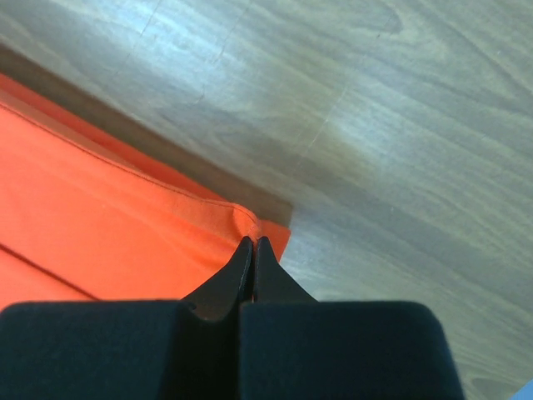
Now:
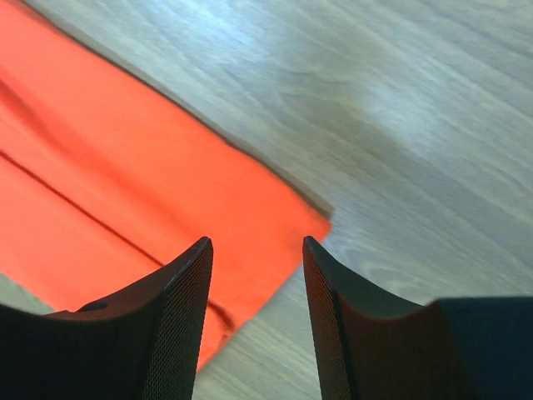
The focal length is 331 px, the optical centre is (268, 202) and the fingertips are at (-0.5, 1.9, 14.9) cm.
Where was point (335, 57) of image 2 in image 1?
[263, 96]
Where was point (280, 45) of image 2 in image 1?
[211, 88]
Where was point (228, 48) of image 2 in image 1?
[160, 93]
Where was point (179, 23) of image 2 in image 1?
[109, 71]
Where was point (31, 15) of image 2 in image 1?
out of view
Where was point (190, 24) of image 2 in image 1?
[120, 71]
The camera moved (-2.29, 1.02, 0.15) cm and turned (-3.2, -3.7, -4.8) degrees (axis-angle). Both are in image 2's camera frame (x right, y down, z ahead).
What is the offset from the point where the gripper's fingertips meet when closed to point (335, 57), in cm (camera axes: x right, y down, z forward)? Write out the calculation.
Same point in image 1: (263, 96)
Lens distortion: small
Corrected for the turn = (263, 96) rotated by (3.2, 3.7, 4.8) degrees = (294, 76)
Disparity in x = 294 - 335 = -41 px
Pixels from centre = 294 - 268 = 26 px
Depth = (focal length · move right - pixels from centre · move ahead) / disparity = (331 · (-2.29) - 26 · 0.15) / (-41) = (-757.99 - 3.9) / (-41) = -761.89 / (-41) = 18.6 cm
Right of the camera = (x - centre x) · depth / focal length = (335 - 268) · 18.6 / 331 = 3.8 cm
Down from the camera = (y - centre y) · depth / focal length = (57 - 202) · 18.6 / 331 = -8.1 cm
Offset = (right, down, depth) - fingertips = (3.8, -8.1, 18.6) - (-0.5, 1.9, 14.9) = (4.3, -10.0, 3.7) cm
Is that point where the fingertips would close? no
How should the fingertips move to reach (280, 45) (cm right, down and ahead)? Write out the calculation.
Same point in image 1: (211, 88)
Lens distortion: small
Corrected for the turn = (211, 88) rotated by (3.2, 3.7, 4.8) degrees = (242, 64)
Disparity in x = 242 - 280 = -38 px
Pixels from centre = 242 - 268 = -26 px
Depth = (focal length · move right - pixels from centre · move ahead) / disparity = (331 · (-2.29) - (-26) · 0.15) / (-38) = (-757.99 - (-3.9)) / (-38) = -754.09 / (-38) = 19.8 cm
Right of the camera = (x - centre x) · depth / focal length = (280 - 268) · 19.8 / 331 = 0.7 cm
Down from the camera = (y - centre y) · depth / focal length = (45 - 202) · 19.8 / 331 = -9.4 cm
Offset = (right, down, depth) - fingertips = (0.7, -9.4, 19.8) - (-0.5, 1.9, 14.9) = (1.2, -11.3, 4.9) cm
Is that point where the fingertips would close? no
